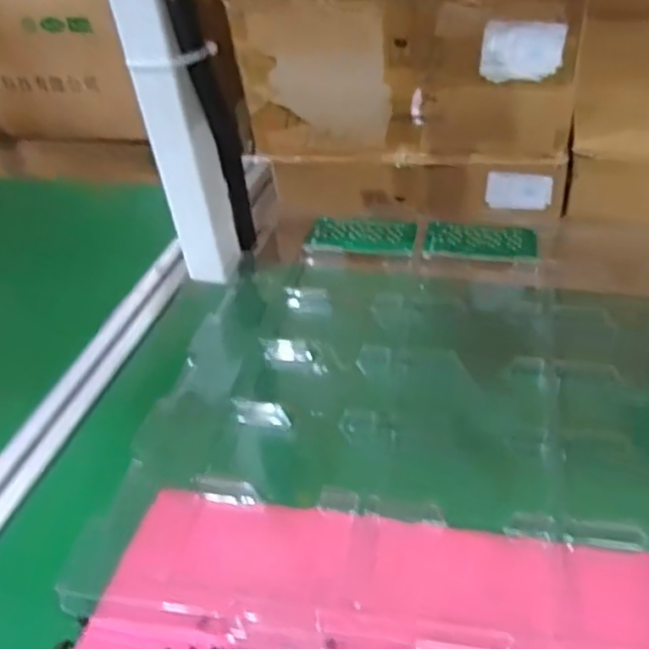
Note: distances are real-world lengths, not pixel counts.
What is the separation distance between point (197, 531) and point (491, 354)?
0.862 feet

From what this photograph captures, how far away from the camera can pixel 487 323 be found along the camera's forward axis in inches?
21.71

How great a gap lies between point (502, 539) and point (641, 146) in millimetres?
826

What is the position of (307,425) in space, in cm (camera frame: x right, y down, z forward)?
(-1.2, 7.3, 48.5)

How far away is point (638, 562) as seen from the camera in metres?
0.380

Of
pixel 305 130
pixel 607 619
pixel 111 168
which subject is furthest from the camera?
pixel 111 168

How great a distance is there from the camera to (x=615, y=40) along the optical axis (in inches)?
49.80

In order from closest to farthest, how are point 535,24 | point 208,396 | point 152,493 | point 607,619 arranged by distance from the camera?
point 607,619 → point 152,493 → point 208,396 → point 535,24

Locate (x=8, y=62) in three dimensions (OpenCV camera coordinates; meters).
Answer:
(-0.498, -0.416, 1.095)

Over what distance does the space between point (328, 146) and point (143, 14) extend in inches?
24.56

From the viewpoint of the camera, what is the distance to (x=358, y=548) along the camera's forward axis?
0.405 meters

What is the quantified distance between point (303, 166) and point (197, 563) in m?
0.807

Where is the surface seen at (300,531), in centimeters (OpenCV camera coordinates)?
(-1.5, 13.0, 42.2)

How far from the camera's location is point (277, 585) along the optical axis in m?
0.394

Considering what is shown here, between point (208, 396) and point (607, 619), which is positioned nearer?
point (607, 619)

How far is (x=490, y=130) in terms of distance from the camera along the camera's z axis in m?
1.019

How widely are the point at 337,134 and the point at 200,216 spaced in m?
0.541

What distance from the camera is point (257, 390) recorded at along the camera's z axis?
1.657ft

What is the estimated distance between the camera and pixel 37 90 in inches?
45.25

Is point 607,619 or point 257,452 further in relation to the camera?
point 257,452

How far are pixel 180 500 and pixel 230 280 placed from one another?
0.243 metres

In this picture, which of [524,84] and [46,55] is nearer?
[524,84]

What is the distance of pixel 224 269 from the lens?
2.072 ft
